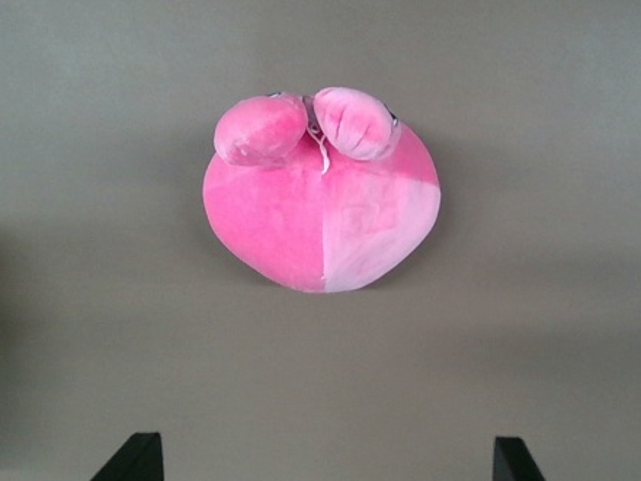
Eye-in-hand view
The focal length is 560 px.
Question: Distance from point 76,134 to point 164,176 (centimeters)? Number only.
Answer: 9

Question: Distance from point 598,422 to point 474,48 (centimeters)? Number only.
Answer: 39

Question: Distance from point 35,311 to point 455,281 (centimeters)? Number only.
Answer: 40

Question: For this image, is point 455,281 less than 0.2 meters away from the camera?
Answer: nope

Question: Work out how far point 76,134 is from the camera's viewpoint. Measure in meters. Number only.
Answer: 0.53

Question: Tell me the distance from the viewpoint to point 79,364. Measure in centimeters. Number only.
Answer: 57

